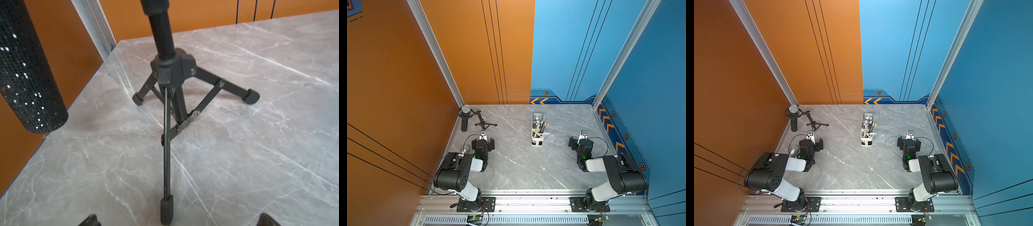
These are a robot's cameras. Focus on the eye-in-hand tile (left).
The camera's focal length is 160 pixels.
the microphone seen at (8, 63) z-depth: 112 millimeters.
lateral correction for the microphone seen at (8, 63): Left 117 millimeters.
the tripod stand seen at (179, 70) in-plane fingertip correction: Right 0 millimeters, up 67 millimeters.
